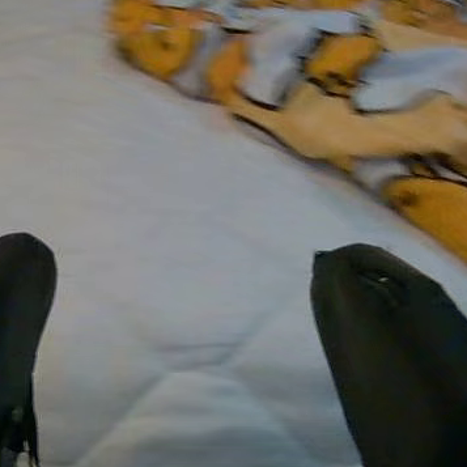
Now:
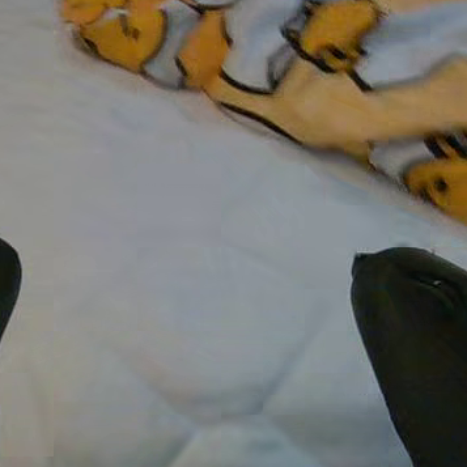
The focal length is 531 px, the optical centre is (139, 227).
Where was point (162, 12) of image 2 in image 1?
[193, 31]
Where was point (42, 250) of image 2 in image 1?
[61, 217]
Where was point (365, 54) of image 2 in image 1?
[362, 83]
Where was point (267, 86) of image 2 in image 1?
[273, 103]
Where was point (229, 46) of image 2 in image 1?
[244, 65]
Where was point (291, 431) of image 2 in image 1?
[249, 383]
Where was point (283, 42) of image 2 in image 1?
[291, 66]
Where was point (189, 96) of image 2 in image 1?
[207, 105]
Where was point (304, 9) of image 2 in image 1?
[313, 40]
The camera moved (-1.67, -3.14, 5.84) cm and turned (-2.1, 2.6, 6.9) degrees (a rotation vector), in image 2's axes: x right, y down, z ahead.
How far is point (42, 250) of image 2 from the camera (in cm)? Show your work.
Match in image 1: (61, 217)
Lens distortion: small
With the camera's turn undone = (61, 217) rotated by (2.1, -2.6, -6.9) degrees = (34, 208)
Disparity in y = 208 - 250 = -42 px
Pixels from centre = 208 - 227 = -19 px
Depth = (focal length * move down - pixels from centre * move ahead) / disparity = (531 * (-3.14) - (-19) * 5.84) / (-42) = (-1667.34 - (-110.96)) / (-42) = -1556.38 / (-42) = 37.1 cm
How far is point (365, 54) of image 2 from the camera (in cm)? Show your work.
Match in image 1: (362, 83)
Lens distortion: small
With the camera's turn undone = (362, 83) rotated by (2.1, -2.6, -6.9) degrees = (317, 40)
Disparity in x = 317 - 365 = -48 px
Pixels from centre = 317 - 139 = 178 px
Depth = (focal length * move right - pixels from centre * move ahead) / disparity = (531 * (-1.67) - 178 * 5.84) / (-48) = (-886.77 - 1039.52) / (-48) = -1926.29 / (-48) = 40.1 cm
